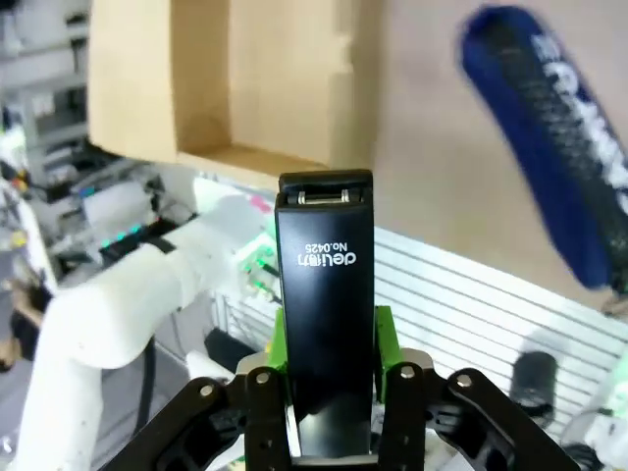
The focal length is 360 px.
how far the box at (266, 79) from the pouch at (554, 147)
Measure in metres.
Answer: Just about 0.289 metres.
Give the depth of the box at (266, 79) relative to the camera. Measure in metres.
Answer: I'd estimate 0.354 metres.
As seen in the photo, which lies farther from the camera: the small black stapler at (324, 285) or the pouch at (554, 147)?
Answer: The pouch, it's more distant.
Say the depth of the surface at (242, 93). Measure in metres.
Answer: About 0.377 metres.
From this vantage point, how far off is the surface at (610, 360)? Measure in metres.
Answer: I'd say 0.386 metres.
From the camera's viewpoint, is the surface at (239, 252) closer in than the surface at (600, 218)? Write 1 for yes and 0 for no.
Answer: 0
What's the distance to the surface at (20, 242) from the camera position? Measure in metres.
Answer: 1.679 metres from the camera.
